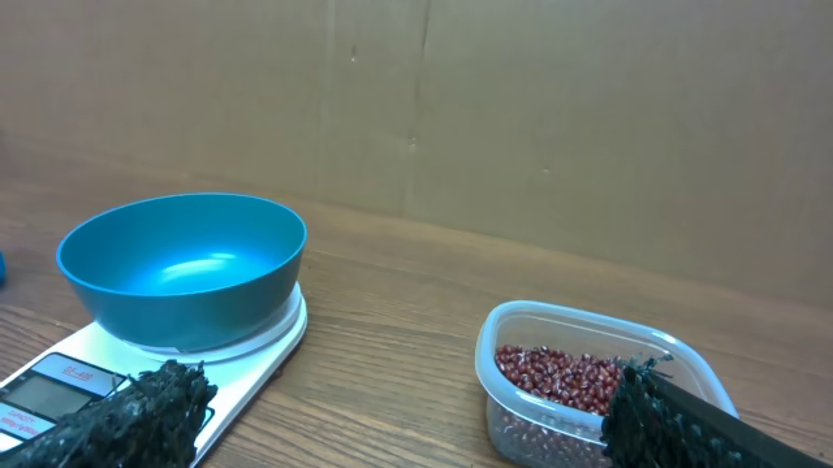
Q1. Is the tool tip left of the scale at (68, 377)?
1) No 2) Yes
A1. 1)

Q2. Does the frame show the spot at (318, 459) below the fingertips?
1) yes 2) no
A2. 1)

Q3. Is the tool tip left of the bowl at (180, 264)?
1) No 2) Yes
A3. 1)

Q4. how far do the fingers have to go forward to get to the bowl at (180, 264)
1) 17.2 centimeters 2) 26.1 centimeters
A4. 2)

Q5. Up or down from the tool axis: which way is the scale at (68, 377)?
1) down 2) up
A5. 1)

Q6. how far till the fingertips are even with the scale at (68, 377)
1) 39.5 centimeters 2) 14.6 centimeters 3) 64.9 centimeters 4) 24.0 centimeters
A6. 2)

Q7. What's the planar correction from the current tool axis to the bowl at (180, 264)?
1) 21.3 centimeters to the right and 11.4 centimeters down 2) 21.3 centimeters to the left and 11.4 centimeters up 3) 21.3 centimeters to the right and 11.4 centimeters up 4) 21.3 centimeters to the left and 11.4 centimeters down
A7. 4)

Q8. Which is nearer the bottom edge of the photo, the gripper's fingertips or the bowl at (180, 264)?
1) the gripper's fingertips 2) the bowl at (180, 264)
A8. 1)

